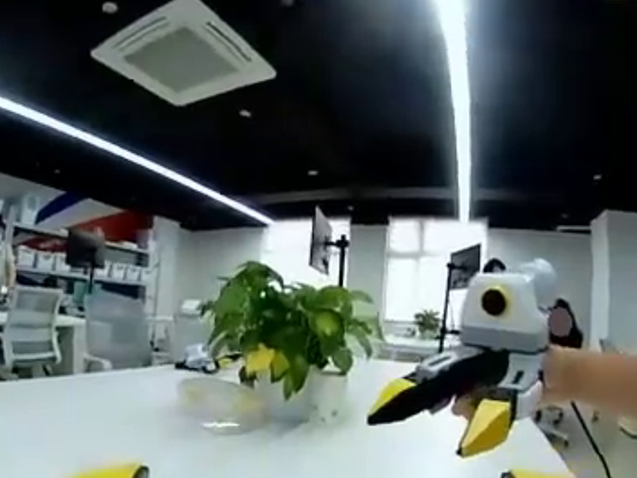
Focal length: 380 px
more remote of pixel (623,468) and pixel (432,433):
Pixel (623,468).
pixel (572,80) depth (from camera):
2.3m.
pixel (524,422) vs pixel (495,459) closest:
Pixel (495,459).
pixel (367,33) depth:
2.3m.
